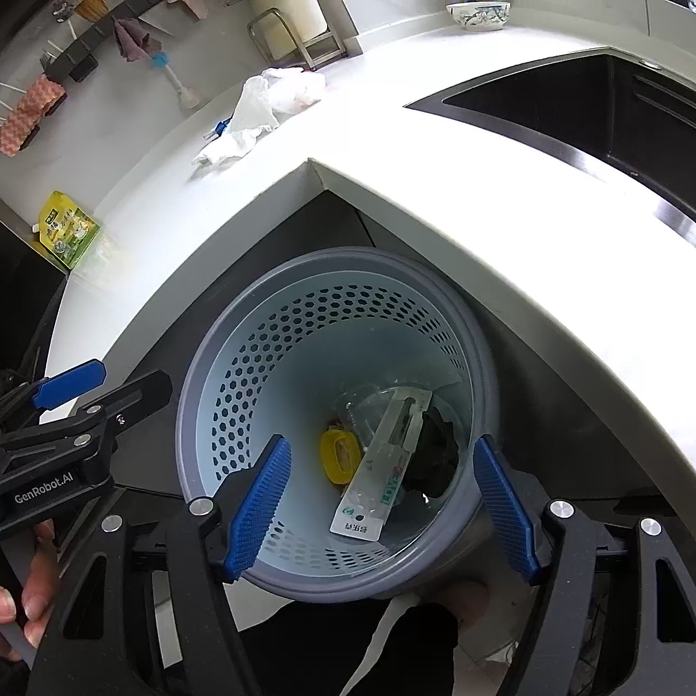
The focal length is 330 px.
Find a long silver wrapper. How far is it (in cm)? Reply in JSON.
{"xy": [380, 471], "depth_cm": 36.5}
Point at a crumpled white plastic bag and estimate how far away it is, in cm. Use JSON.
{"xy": [256, 112], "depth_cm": 27.4}
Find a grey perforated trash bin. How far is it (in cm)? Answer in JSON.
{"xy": [193, 386], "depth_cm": 26.6}
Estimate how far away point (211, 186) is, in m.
0.276
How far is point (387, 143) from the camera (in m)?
0.197
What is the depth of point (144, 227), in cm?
31.3
